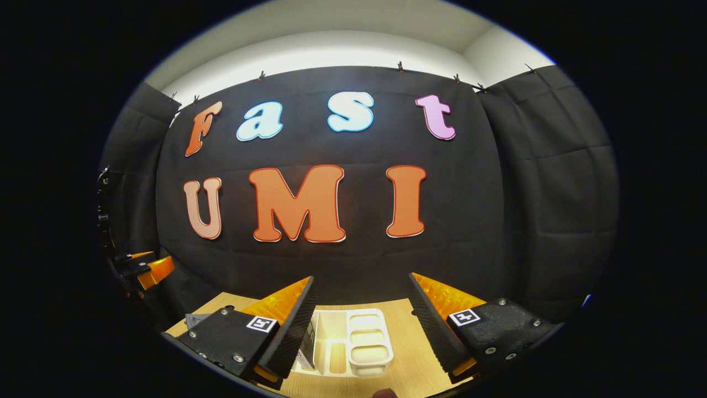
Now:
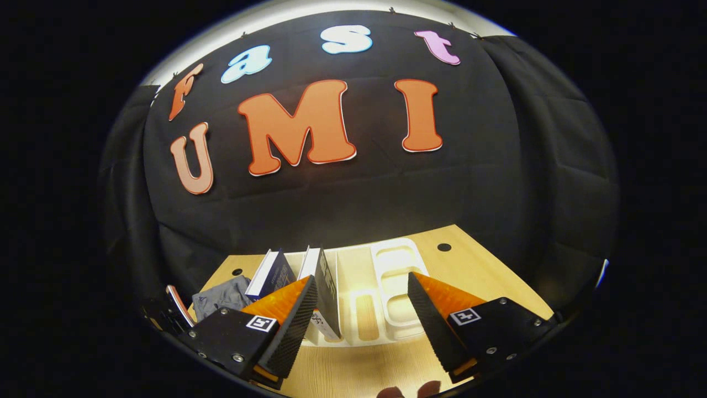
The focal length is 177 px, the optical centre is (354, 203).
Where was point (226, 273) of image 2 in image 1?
[218, 309]
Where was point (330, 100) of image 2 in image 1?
[327, 187]
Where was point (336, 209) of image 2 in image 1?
[323, 278]
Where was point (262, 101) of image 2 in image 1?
[270, 176]
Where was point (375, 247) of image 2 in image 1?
[350, 312]
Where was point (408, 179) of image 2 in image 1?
[389, 259]
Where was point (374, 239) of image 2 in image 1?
[354, 305]
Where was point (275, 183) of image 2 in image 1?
[275, 250]
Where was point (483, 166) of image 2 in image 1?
[463, 243]
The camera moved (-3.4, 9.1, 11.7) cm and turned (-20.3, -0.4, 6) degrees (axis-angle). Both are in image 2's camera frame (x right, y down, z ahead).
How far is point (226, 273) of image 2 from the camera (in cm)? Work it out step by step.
Match in image 1: (218, 309)
Lens distortion: too large to triangulate
Depth by eye ≈ 60.2 cm
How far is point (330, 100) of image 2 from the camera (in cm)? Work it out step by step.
Match in image 1: (327, 187)
Lens distortion: too large to triangulate
Depth by eye ≈ 47.8 cm
